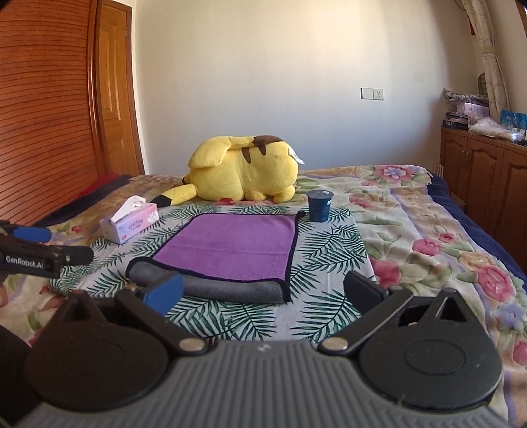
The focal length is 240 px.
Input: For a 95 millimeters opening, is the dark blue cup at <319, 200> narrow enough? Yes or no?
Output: Yes.
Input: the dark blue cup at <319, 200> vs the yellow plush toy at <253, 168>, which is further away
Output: yellow plush toy
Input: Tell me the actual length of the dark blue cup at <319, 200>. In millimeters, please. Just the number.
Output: 82
